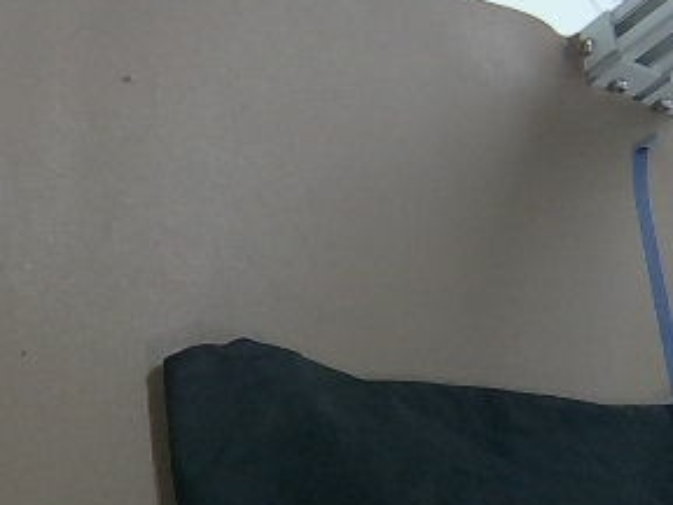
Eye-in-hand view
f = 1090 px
Seen from the camera, of the spot at pixel x=290, y=139 and the spot at pixel x=45, y=342 the further one is the spot at pixel x=290, y=139.
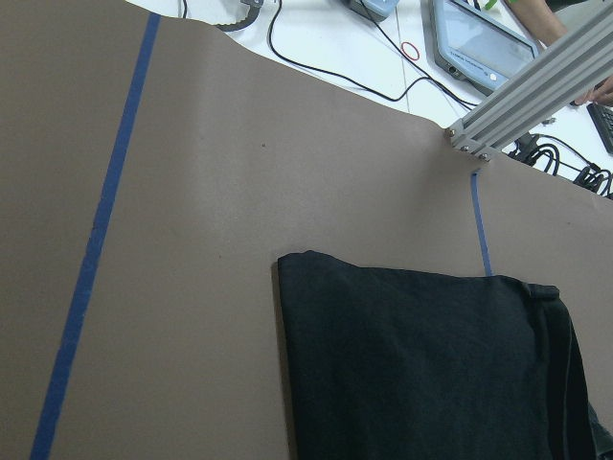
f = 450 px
Seen from the camera, of the spot at pixel x=351, y=127 and the spot at pixel x=21, y=274 the further one is the spot at pixel x=351, y=127.
